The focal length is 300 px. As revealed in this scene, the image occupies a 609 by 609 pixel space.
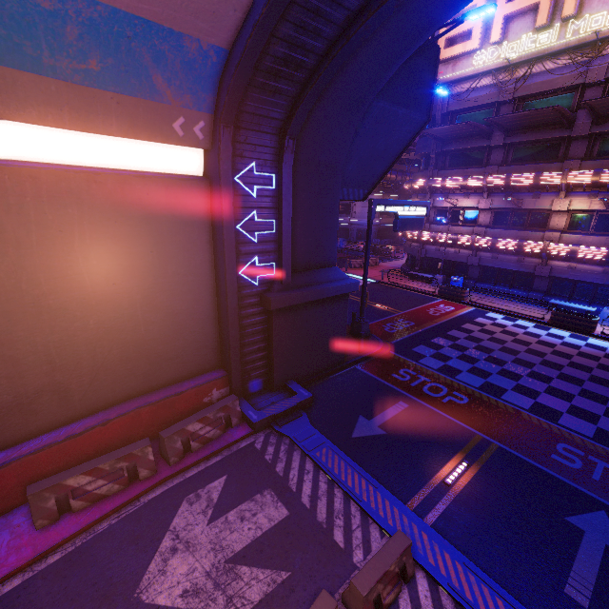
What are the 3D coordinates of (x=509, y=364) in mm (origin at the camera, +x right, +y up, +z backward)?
(9881, -2911, -14672)

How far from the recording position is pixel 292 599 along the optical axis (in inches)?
227

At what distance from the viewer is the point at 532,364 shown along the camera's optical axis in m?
14.7

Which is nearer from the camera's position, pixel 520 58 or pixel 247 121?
pixel 247 121

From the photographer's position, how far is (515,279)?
81.7 feet

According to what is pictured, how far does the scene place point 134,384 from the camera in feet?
30.0

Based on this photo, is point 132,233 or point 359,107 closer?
point 132,233

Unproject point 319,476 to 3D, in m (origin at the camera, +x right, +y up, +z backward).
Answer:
(0.41, -4.74, -8.40)

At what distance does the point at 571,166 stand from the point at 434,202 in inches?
385

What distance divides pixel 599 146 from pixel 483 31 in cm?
1145

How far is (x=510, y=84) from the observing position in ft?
71.7

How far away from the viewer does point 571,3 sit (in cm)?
1809

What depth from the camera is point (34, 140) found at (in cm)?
660

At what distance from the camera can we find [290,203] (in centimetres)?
1016

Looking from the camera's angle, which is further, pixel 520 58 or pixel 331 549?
pixel 520 58

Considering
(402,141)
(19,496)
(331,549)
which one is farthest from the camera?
(402,141)

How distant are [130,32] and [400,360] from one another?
47.4ft

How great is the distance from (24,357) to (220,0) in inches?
343

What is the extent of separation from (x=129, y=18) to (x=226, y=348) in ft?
27.2

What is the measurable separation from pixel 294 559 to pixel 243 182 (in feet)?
31.6

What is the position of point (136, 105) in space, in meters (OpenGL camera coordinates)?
(-3.85, 4.57, -6.98)

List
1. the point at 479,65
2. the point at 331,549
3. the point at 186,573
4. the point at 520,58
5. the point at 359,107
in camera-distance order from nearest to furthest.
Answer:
the point at 186,573 → the point at 331,549 → the point at 359,107 → the point at 520,58 → the point at 479,65

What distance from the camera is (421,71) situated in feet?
40.9
